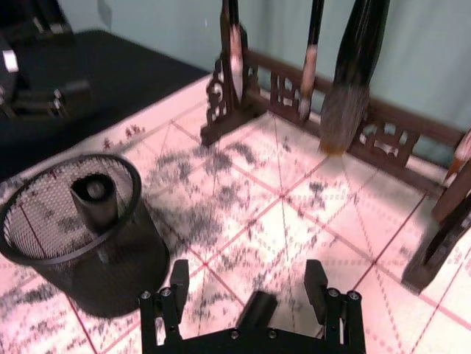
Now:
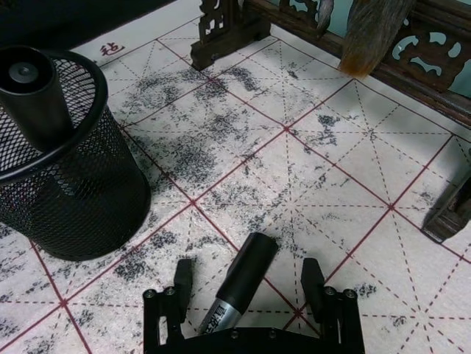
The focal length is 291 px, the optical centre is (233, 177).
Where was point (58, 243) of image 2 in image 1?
[97, 303]
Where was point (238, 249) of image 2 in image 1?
[244, 304]
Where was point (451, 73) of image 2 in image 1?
[405, 155]
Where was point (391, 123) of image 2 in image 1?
[371, 189]
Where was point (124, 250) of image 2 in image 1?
hidden
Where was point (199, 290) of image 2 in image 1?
hidden
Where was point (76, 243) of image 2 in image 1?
[110, 303]
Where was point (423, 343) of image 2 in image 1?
out of view
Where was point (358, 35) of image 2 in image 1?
[329, 129]
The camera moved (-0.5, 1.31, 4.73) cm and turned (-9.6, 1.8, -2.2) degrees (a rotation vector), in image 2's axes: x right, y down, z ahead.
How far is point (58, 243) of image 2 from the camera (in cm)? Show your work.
Same point in image 1: (97, 303)
Lens distortion: small
With the camera's turn undone = (97, 303) rotated by (9.6, -1.8, 2.2) degrees = (90, 245)
Shift in x = 90 - 58 = 32 px
Pixels from centre = 90 - 233 = -143 px
Depth = (focal length * move right - pixels from centre * move ahead) / shift = (291 * (-0.5) - (-143) * 4.73) / 32 = (-145.5 - (-676.39)) / 32 = 530.89 / 32 = 16.6 cm
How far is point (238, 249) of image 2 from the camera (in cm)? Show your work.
Same point in image 1: (244, 304)
Lens distortion: small
With the camera's turn undone = (244, 304) rotated by (9.6, -1.8, 2.2) degrees = (231, 250)
Shift in x = 231 - 238 = -7 px, too small to triangulate
Estimated depth: about 19.3 cm
